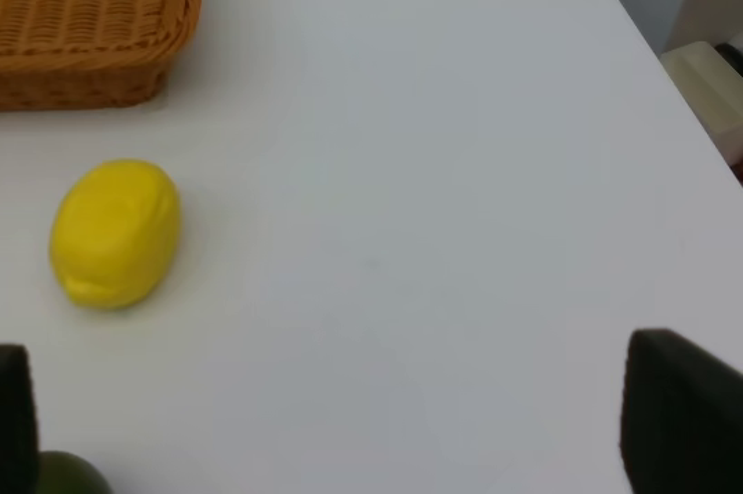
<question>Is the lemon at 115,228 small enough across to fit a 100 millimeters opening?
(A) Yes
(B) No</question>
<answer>A</answer>
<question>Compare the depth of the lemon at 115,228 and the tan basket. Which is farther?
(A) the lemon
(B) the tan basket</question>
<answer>B</answer>
